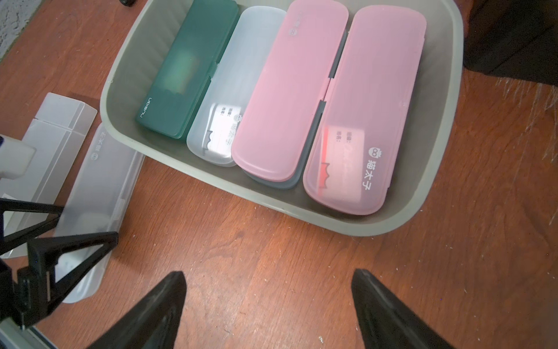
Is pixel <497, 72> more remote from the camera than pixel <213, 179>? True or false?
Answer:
True.
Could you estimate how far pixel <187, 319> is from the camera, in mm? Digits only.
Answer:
218
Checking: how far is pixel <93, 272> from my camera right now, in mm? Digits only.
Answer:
234
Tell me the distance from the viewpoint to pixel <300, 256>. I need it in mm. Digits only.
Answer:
217
